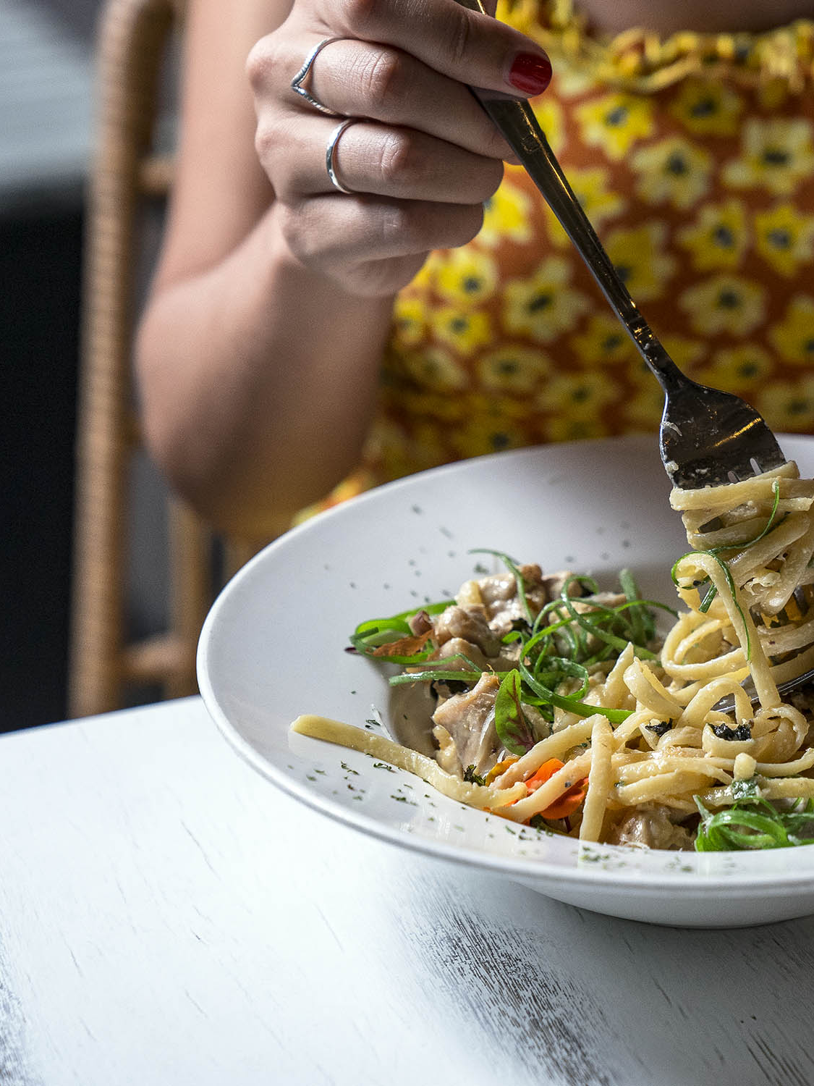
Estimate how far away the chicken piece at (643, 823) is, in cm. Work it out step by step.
Endpoints: (605, 824), (692, 835)
Physical size ≈ 2.5 cm
Size in the image = √((692 - 605)² + (835 - 824)²) = 88 px
Focal length ≈ 1980 px
Distance from the camera = focal length × physical size / size in the image = 1980 × 2.5 / 88 = 56.2 cm
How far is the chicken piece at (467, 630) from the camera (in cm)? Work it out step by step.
Endpoints: (433, 630), (491, 630)
Physical size ≈ 1.9 cm
Size in the image = 491 - 433 = 58 px
Distance from the camera = focal length × physical size / size in the image = 1980 × 1.9 / 58 = 64.9 cm
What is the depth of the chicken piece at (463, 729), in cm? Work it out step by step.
Endpoints: (484, 672), (485, 773)
Physical size ≈ 3.1 cm
Size in the image = √((485 - 484)² + (773 - 672)²) = 101 px
Distance from the camera = focal length × physical size / size in the image = 1980 × 3.1 / 101 = 60.8 cm
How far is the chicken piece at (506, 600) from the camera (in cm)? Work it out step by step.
Endpoints: (456, 601), (542, 575)
Physical size ≈ 3.1 cm
Size in the image = √((542 - 456)² + (601 - 575)²) = 90 px
Distance from the camera = focal length × physical size / size in the image = 1980 × 3.1 / 90 = 68.2 cm
